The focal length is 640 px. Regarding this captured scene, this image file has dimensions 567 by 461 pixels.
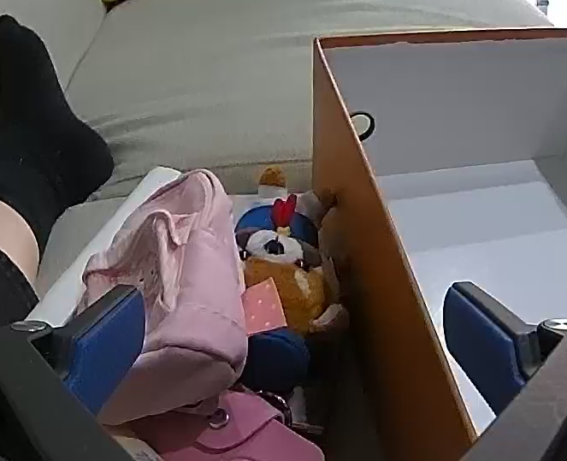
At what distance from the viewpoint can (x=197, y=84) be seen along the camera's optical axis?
1.989 feet

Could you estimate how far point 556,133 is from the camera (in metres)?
0.467

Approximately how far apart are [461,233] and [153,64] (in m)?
0.393

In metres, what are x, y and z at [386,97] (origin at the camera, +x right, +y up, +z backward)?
(0.071, 0.090, -0.433)

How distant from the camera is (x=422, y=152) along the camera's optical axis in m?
0.462

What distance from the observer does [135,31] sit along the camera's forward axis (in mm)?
737

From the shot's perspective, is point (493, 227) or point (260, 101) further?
point (260, 101)

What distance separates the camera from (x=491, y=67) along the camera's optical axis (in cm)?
43.0

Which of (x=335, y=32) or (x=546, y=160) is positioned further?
(x=335, y=32)

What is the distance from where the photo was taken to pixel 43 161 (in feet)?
1.641

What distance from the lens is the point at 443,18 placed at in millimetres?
730

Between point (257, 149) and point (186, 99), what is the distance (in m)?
0.116

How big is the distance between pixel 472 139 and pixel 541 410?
0.408 m

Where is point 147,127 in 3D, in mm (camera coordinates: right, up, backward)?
(-118, 88, -547)

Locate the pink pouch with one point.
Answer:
(180, 300)

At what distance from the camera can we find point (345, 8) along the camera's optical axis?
752 mm

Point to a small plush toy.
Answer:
[291,270]

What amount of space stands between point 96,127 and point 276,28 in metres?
0.256

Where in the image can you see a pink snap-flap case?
[248, 437]
